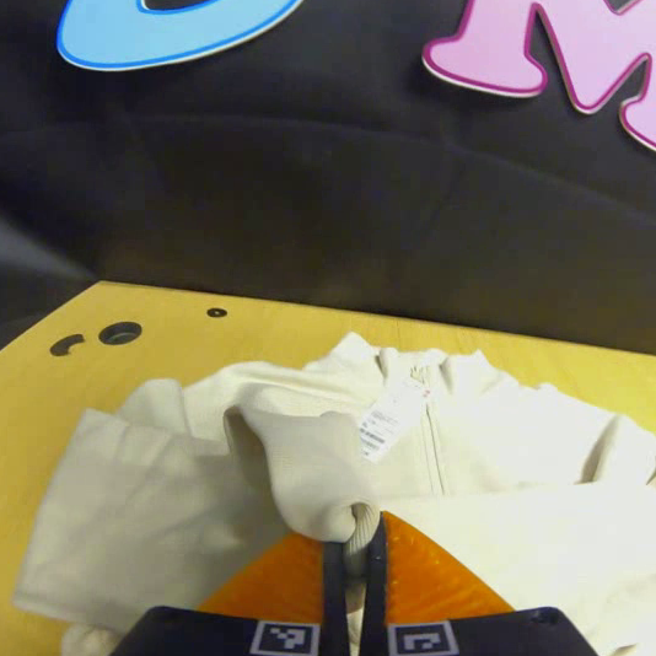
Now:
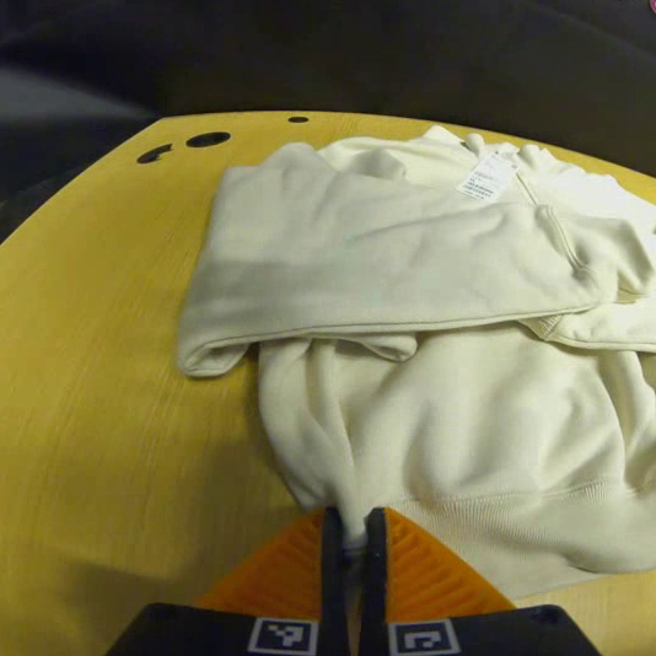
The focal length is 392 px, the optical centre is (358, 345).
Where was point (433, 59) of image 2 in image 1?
[352, 246]
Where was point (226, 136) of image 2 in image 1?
[138, 331]
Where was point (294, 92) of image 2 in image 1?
[218, 275]
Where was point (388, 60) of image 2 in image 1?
[305, 248]
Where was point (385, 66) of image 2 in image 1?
[302, 254]
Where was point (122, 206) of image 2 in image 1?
[26, 409]
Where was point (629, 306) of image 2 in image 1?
hidden
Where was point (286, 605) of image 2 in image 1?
on the gripper
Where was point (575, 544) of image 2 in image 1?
out of view
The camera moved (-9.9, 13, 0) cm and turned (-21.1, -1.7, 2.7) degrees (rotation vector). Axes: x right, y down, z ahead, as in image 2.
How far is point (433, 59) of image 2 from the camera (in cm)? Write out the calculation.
In image 1: (352, 246)
Lens distortion: too large to triangulate
Depth ≈ 36.2 cm
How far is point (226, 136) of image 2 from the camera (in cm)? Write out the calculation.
In image 1: (138, 331)
Lens distortion: too large to triangulate
Depth ≈ 41.1 cm
